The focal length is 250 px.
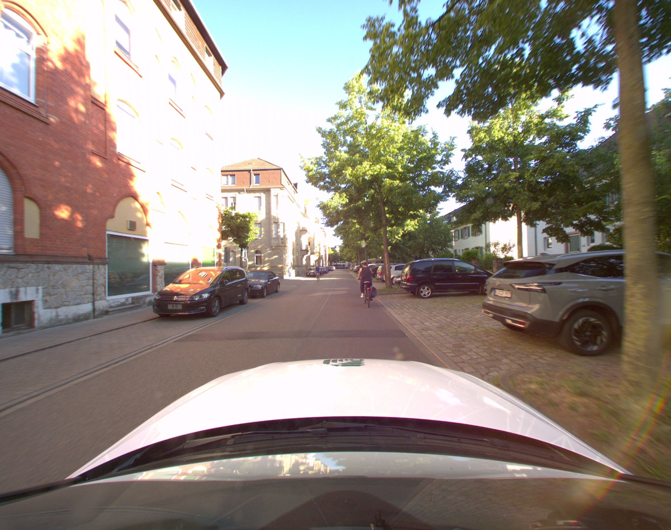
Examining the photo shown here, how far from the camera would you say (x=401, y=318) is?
23.9ft

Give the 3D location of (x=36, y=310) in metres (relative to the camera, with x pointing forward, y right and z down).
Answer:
(6.29, -7.61, 1.15)

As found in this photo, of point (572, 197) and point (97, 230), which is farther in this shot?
point (572, 197)

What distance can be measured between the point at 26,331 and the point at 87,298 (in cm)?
160

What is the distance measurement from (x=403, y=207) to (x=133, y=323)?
12752 millimetres

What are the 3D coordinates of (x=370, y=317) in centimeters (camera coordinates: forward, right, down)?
(755, 90, 160)

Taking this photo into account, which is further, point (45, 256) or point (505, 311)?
point (45, 256)

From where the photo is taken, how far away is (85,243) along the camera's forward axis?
296 inches

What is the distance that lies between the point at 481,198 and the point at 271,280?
11.7 metres

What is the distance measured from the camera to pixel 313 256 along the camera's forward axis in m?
64.4

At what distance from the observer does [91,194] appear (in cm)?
801

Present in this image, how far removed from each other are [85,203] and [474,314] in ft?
39.4

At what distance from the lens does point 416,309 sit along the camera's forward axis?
844 cm

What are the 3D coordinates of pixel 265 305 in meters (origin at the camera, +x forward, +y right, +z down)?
(10.48, -3.13, 1.73)

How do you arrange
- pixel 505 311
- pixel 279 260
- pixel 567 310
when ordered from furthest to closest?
pixel 279 260 → pixel 505 311 → pixel 567 310

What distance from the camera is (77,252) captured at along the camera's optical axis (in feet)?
23.9

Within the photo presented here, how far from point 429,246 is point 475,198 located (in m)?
11.5

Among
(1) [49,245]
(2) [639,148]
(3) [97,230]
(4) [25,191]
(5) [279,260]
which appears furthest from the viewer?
(5) [279,260]

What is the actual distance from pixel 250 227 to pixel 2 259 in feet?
54.9

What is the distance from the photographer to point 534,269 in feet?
14.1

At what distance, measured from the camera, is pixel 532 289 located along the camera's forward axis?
4.16m

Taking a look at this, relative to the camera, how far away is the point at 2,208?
5.83 meters
